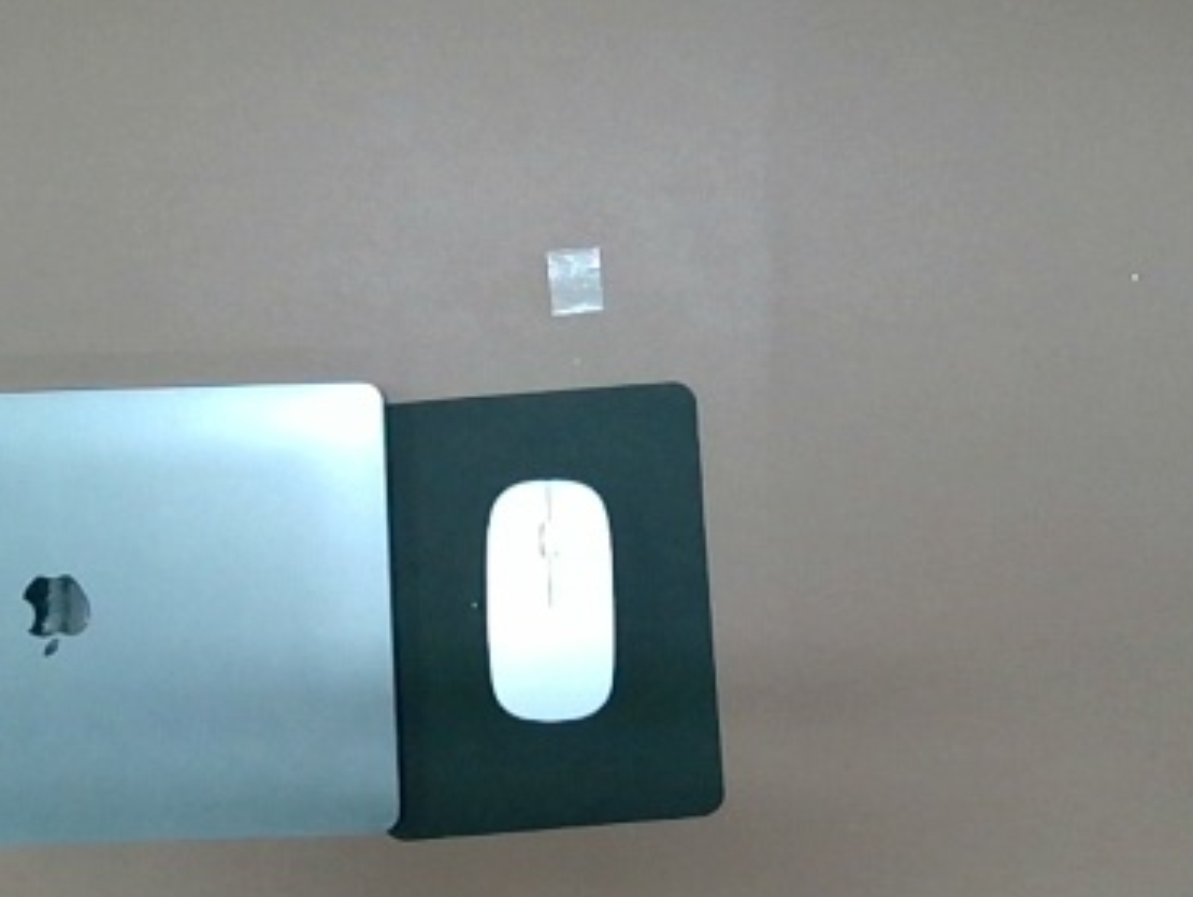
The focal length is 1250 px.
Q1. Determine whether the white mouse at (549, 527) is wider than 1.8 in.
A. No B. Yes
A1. B. Yes

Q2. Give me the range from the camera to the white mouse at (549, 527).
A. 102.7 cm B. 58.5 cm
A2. B. 58.5 cm

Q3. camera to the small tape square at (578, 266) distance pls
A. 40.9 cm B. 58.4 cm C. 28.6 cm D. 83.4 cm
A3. B. 58.4 cm

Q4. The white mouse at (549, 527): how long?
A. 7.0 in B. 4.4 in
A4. B. 4.4 in

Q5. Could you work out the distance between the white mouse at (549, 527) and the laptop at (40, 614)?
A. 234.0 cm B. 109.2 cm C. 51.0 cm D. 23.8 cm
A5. D. 23.8 cm

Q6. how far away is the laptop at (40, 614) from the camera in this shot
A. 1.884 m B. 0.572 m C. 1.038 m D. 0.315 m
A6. B. 0.572 m

